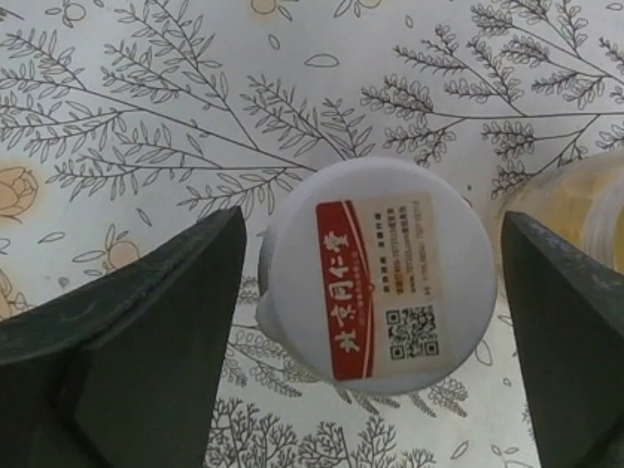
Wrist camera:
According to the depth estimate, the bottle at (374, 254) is 116 millimetres from the camera.
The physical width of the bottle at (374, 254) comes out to 43 millimetres.
